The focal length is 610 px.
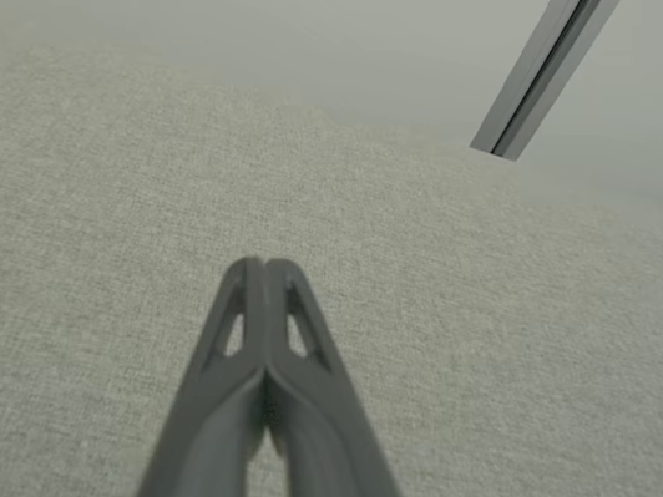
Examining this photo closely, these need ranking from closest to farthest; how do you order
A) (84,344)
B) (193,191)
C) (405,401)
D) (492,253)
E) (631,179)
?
(84,344), (405,401), (193,191), (492,253), (631,179)

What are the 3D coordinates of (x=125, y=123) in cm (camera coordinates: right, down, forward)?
(-10.7, -6.5, 30.8)

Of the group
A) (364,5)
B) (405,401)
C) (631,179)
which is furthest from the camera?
(631,179)

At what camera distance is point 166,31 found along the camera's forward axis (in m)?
0.683

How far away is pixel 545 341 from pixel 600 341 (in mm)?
32

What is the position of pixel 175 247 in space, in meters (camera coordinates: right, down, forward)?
(-0.062, -0.001, 0.240)

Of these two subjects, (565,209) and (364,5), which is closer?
(565,209)

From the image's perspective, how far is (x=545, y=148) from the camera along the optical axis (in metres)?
0.772

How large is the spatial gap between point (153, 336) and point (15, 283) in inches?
2.02

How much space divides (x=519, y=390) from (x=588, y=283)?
10.7cm

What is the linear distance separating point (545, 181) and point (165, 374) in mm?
330

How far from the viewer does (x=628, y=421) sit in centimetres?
25.0

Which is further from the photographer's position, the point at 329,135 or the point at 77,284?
the point at 329,135

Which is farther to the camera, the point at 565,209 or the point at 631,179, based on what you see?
the point at 631,179

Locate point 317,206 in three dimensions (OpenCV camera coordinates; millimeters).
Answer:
(-7, -21, 299)

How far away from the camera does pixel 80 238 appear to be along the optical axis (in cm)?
22.8

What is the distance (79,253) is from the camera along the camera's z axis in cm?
22.1

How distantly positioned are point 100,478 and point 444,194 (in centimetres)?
25.2

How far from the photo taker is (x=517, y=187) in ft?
1.332

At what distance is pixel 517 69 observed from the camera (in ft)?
2.339

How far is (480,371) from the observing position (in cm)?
24.3

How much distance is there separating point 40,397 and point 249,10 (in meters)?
0.583

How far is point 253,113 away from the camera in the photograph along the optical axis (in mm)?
375
